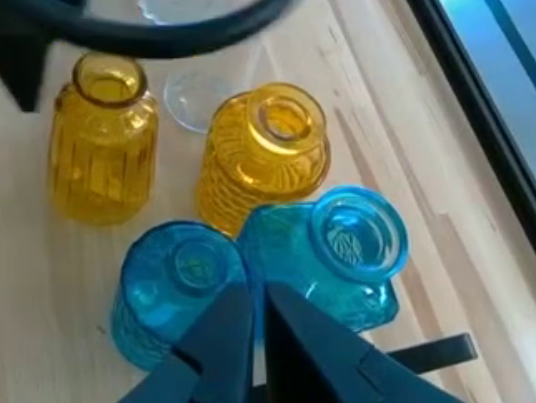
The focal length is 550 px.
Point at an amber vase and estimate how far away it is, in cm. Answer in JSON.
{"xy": [105, 125], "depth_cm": 27.8}
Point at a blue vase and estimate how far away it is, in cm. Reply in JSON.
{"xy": [323, 245], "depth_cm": 23.9}
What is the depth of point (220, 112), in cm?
30.8
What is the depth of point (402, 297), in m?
0.428
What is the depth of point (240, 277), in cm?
25.6
